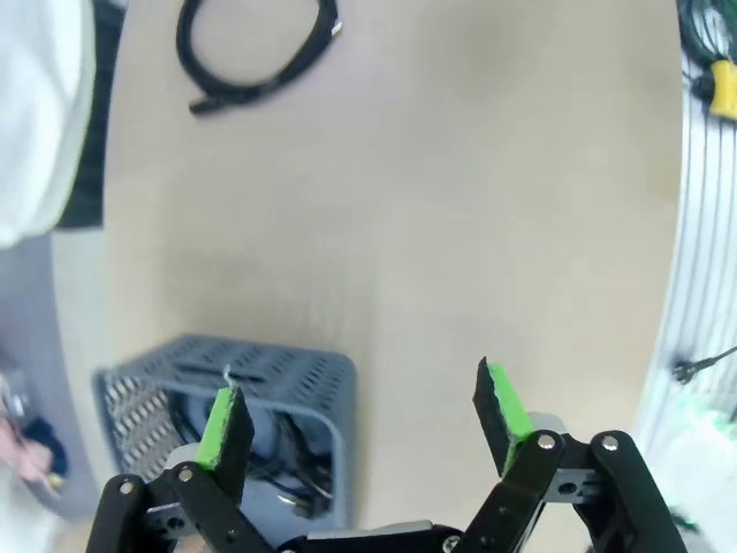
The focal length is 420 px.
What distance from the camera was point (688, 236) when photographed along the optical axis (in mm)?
446

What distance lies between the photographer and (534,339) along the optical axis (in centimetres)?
36.4

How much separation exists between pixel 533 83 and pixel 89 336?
1873 mm

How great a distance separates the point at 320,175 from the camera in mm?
361

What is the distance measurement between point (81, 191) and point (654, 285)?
624 millimetres

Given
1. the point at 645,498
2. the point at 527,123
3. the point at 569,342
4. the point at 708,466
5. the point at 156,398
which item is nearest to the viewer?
the point at 645,498

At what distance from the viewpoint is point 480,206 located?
1.141ft

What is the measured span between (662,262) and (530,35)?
245 mm

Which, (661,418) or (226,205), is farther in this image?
(661,418)

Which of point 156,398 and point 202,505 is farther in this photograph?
point 156,398

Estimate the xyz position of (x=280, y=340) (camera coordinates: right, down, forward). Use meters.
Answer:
(-0.087, 0.056, 0.400)

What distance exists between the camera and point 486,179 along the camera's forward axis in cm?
34.2

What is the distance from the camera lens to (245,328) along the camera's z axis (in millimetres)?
402

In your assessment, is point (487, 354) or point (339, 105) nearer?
point (339, 105)

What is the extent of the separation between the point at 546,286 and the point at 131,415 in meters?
0.409

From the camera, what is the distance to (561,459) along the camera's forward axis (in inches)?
3.55

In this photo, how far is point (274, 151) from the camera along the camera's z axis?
0.362m

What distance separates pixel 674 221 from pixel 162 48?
54.3 cm

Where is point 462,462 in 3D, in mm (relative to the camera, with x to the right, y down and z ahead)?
(96, 187, 400)

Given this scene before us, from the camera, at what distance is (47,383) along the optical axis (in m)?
1.643

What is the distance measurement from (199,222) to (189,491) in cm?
34.3

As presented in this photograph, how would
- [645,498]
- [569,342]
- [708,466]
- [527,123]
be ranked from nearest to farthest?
[645,498] < [527,123] < [569,342] < [708,466]

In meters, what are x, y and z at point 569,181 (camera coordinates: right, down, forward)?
(0.176, -0.089, 0.332)
